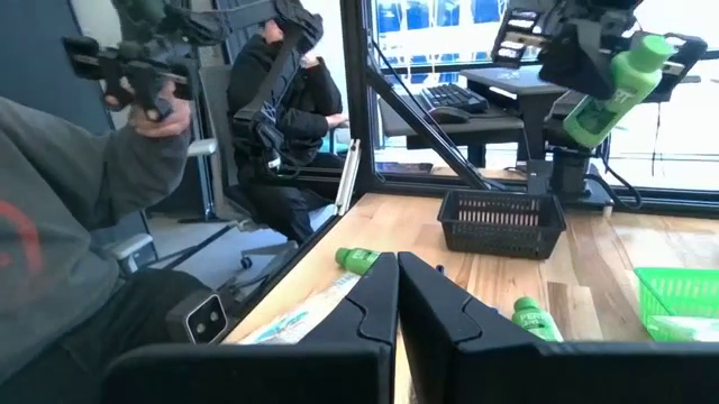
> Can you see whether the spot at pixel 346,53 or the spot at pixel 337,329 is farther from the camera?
the spot at pixel 346,53
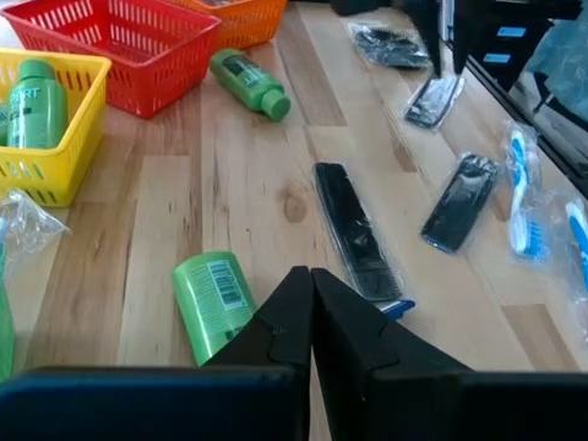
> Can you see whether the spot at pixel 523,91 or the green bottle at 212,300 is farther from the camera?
the spot at pixel 523,91
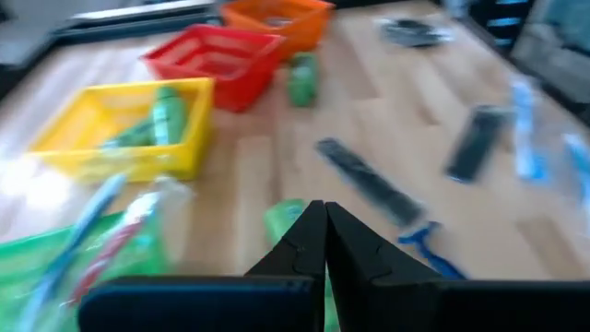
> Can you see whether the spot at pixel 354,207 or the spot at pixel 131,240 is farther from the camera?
the spot at pixel 354,207
